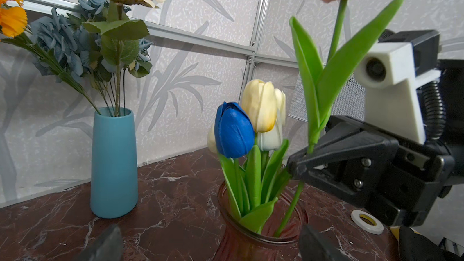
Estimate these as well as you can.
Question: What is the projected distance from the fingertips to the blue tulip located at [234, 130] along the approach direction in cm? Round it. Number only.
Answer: 7

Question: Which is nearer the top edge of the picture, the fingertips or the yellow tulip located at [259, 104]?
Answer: the yellow tulip located at [259, 104]

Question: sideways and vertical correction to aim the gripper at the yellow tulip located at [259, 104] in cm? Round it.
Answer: right 4, then up 3

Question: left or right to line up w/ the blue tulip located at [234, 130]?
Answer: right

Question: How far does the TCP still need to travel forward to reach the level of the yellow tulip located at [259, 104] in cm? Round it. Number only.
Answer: 9

